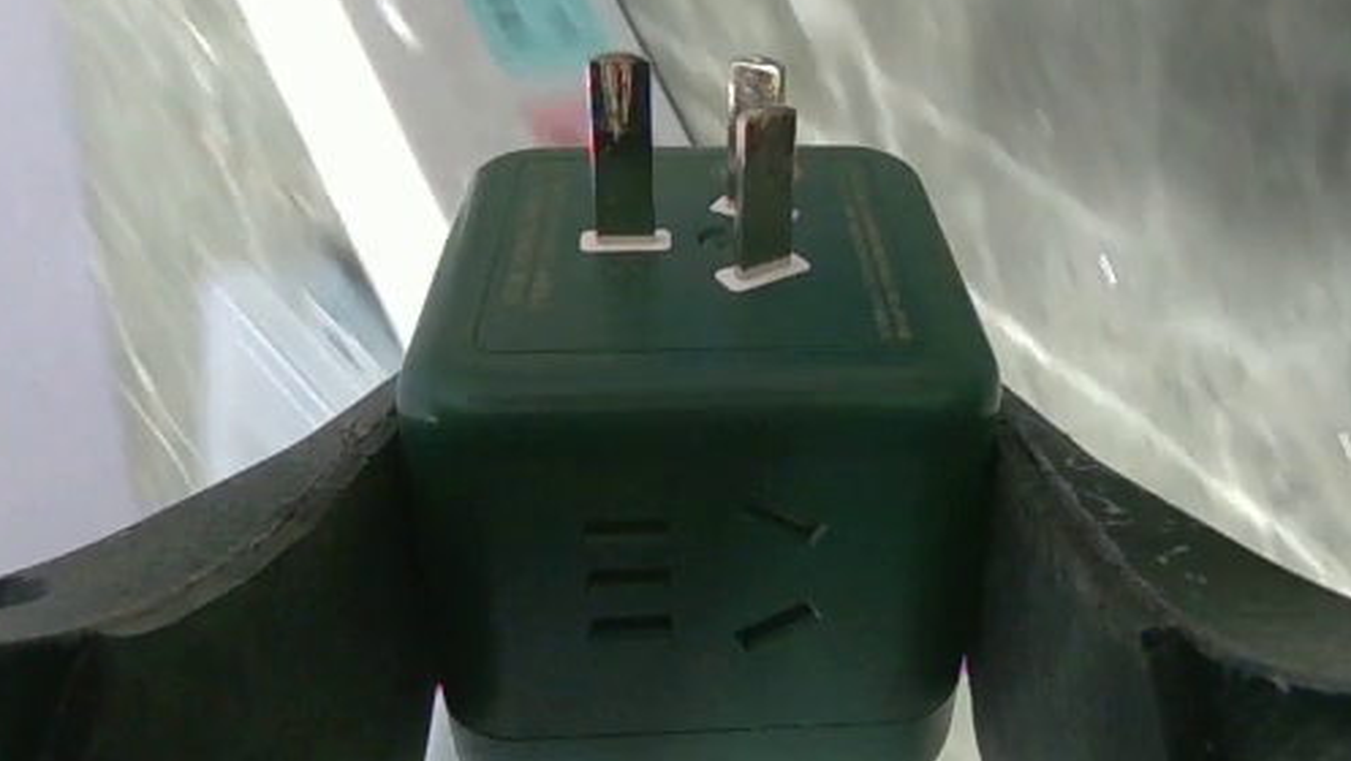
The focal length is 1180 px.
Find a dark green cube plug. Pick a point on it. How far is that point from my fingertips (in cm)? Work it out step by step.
Where the fingertips would meet: pixel (720, 384), depth: about 14.9 cm
Dark green cube plug: pixel (702, 455), depth: about 10.5 cm
Ahead = object depth - fingertip depth = 10.5 - 14.9 = -4.4 cm
Right of the fingertips: about 0.0 cm
Down from the fingertips: about 0.1 cm
Total distance = sqrt(ahead^2 + right^2 + down^2) = sqrt((-4.4)^2 + 0.0^2 + 0.1^2) = 4.4 cm
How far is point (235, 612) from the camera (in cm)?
8.0
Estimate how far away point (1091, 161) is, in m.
0.217
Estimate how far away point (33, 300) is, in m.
0.575
